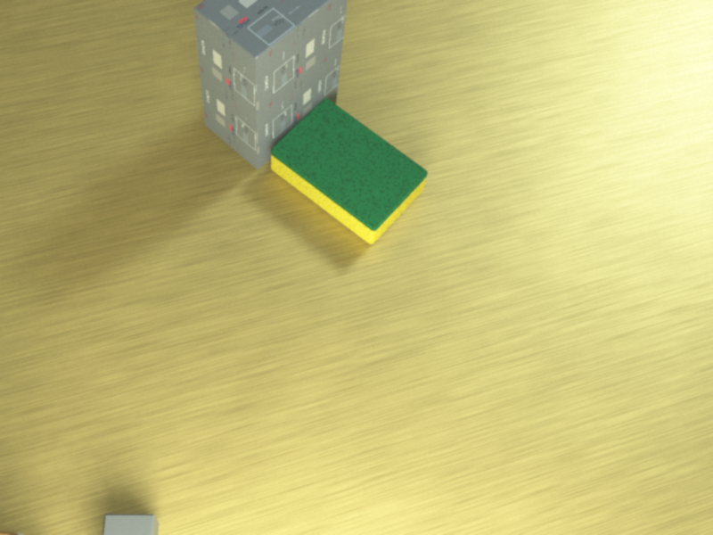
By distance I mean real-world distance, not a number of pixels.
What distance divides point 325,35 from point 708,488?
1.474 feet

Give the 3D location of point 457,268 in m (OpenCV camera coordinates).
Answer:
(0.083, 0.001, 0.792)

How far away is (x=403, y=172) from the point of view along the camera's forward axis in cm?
79.4

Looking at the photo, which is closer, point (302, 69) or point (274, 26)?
point (274, 26)

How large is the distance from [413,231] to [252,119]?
0.529ft

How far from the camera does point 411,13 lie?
0.91 meters

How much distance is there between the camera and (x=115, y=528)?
0.65 m

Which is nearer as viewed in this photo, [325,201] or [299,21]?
[299,21]

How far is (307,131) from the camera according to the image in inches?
31.64

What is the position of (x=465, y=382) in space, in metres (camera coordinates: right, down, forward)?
(0.084, 0.088, 0.749)

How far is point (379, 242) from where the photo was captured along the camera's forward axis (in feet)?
2.61

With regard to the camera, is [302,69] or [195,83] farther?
[195,83]

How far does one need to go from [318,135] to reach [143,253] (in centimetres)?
17.2

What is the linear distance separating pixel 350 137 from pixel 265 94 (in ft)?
0.33

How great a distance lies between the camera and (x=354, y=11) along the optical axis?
0.90 metres

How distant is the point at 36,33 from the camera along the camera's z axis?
86.0 cm

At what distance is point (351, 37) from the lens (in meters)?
0.89
